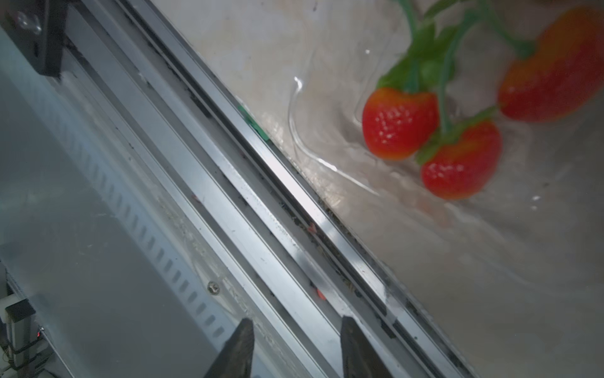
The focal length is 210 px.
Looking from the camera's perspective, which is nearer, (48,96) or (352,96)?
(352,96)

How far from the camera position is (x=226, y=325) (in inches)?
6.10

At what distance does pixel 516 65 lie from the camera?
0.070 m

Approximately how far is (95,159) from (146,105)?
0.081 metres

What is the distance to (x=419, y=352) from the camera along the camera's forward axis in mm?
110

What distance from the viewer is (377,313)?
0.113 metres

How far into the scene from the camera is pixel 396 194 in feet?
0.304

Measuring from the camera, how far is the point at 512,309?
8.5 centimetres

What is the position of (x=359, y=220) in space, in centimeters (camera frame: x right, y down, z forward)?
(2.7, 1.4, 10.2)

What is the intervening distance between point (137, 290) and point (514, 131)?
277 mm

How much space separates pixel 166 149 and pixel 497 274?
18.7 centimetres

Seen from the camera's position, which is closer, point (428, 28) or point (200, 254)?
point (428, 28)

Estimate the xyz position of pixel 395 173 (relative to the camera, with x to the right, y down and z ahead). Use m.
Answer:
(0.040, -0.006, 0.091)

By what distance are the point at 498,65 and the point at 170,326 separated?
0.265 m

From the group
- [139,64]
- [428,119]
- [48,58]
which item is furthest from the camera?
[48,58]

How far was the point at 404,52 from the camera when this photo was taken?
0.264 feet

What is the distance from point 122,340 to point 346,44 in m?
0.339

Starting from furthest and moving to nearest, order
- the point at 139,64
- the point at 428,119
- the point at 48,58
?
the point at 48,58 → the point at 139,64 → the point at 428,119

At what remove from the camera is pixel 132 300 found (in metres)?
0.201

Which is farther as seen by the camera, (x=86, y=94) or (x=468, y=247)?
(x=86, y=94)

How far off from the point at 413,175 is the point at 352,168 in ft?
0.083

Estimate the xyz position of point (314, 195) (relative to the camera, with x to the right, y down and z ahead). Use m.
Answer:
(0.006, 0.003, 0.110)

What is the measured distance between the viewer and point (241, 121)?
11.9cm
